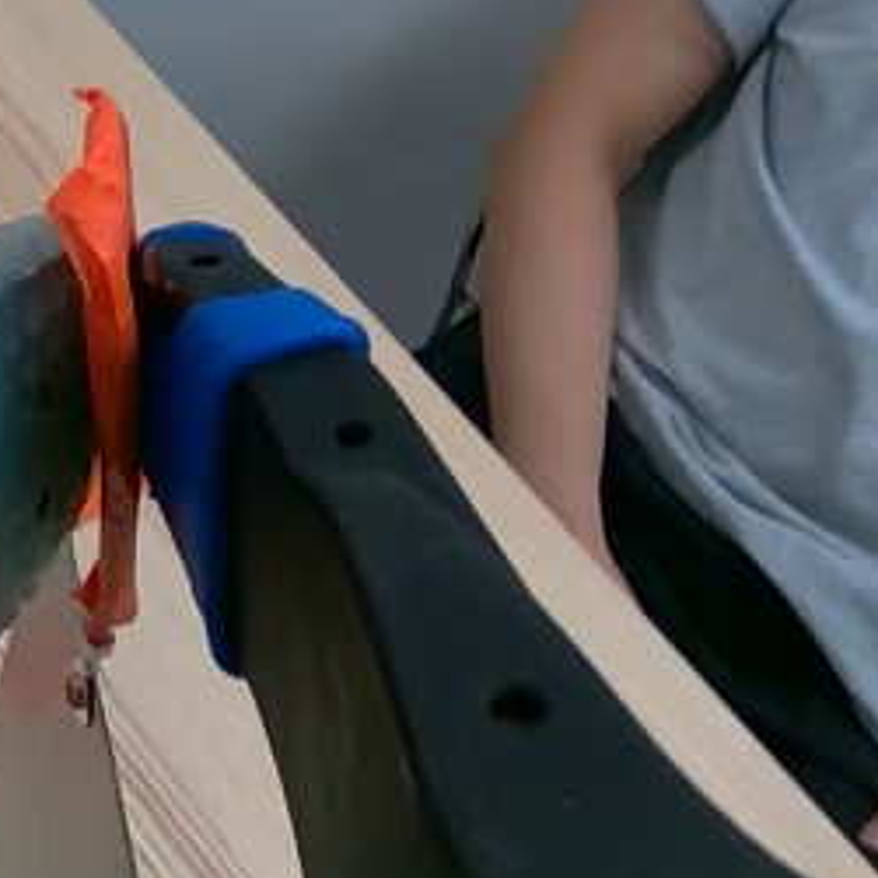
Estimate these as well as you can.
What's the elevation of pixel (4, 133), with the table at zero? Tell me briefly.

It's 0.0 cm up.

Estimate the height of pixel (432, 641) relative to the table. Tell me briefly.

It's 35.4 cm up.

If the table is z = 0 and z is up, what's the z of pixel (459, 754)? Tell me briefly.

Its height is 35.7 cm.

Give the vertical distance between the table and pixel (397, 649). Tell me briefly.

Its height is 35.3 cm.

